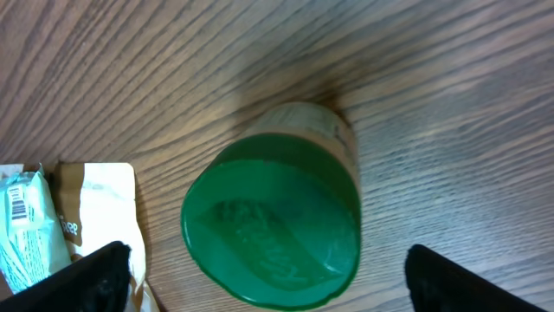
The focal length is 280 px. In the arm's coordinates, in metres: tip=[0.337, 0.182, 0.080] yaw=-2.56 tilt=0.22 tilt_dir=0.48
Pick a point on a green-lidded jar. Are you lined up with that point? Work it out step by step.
Green-lidded jar: pixel (270, 212)
Going straight down, the gripper lands at: (275, 251)
Error right in the image ≈ -0.002 m
Error up in the image ≈ 0.016 m
Image right, in the arm's axes = (cos(yaw), sin(yaw)) = (cos(-2.56), sin(-2.56)) = (-0.836, -0.549)
Image up, in the arm's axes = (-sin(yaw), cos(yaw)) = (0.549, -0.836)
Move = error right * image right + error up * image up = -0.002 * (-0.836, -0.549) + 0.016 * (0.549, -0.836) = (0.010, -0.012) m
Target = tip + move = (0.337, 0.182) + (0.010, -0.012) = (0.347, 0.170) m
Length of the move = sqrt(0.010^2 + (-0.012)^2) = 0.016 m
Lined up (within 0.02 m)? 0.016 < 0.02, so yes
